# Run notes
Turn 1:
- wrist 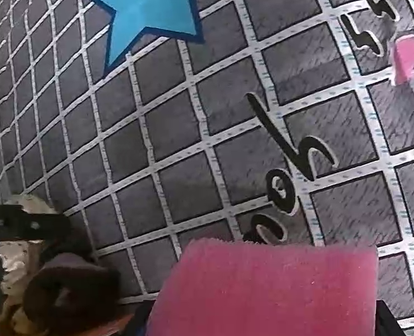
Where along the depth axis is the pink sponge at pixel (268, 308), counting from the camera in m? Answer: It's roughly 0.092 meters from the lens.
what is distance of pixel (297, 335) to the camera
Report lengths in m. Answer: It's 0.083 meters away.
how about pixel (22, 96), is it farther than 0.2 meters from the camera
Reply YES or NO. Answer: YES.
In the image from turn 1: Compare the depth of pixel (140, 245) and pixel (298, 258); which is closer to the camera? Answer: Pixel (298, 258) is nearer the lens.
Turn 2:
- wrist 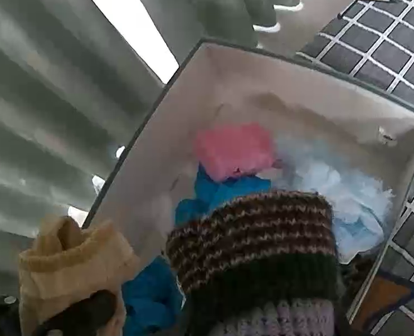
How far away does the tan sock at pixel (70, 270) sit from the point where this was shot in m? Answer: Depth: 0.145 meters.
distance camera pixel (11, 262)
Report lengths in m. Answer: That's 0.889 meters.
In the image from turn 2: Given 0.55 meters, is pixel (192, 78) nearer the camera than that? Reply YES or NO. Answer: YES.
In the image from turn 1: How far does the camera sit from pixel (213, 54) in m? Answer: The depth is 0.190 meters.
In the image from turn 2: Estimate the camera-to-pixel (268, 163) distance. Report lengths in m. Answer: It's roughly 0.299 meters from the lens.
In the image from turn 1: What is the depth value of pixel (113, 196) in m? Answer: Around 0.238 meters.
